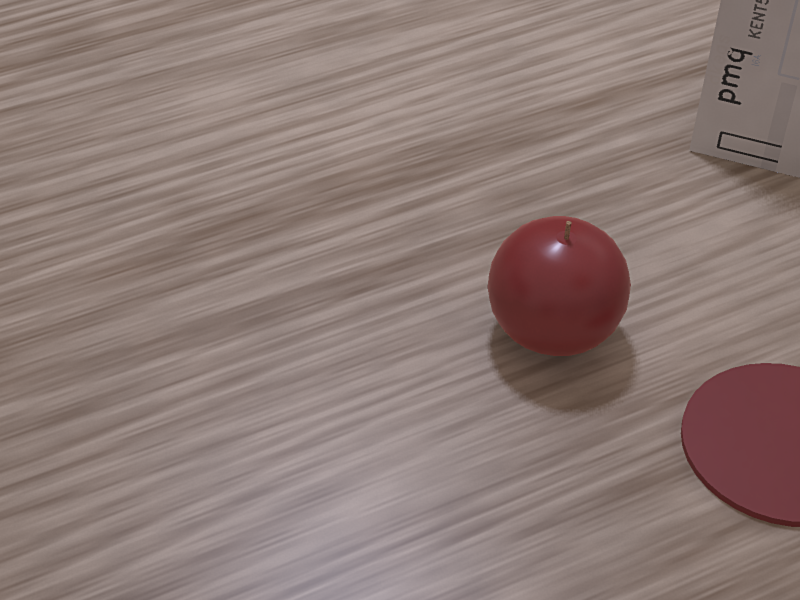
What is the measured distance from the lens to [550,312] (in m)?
0.902

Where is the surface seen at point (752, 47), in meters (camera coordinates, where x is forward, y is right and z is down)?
(1.006, 0.191, -0.137)

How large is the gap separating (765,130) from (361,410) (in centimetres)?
29.8

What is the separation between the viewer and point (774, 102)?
102.5 cm

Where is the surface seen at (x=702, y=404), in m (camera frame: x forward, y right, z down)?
(0.921, 0.150, 0.052)

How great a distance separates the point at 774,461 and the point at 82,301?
1.174 feet

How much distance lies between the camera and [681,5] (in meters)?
1.169

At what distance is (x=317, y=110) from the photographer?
107.6 centimetres

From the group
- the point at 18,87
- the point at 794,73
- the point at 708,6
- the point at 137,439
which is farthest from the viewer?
the point at 708,6

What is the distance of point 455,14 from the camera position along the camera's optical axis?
3.771 ft

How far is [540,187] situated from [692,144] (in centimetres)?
9.6

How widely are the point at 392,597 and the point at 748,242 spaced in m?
0.312

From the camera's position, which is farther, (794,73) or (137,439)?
(794,73)

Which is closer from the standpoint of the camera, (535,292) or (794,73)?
(535,292)

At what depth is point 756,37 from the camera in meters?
1.001

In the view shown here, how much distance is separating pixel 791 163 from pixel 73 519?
45.6cm

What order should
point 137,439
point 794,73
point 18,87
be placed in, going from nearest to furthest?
point 137,439
point 794,73
point 18,87

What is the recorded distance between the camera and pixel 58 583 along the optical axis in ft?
2.721

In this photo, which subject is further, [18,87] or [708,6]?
[708,6]

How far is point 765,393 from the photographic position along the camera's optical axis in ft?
3.047

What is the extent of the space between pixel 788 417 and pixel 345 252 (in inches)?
9.76

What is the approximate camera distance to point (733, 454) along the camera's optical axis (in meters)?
0.899

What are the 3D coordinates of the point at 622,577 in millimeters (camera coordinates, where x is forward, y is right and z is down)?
(848, 102, 127)
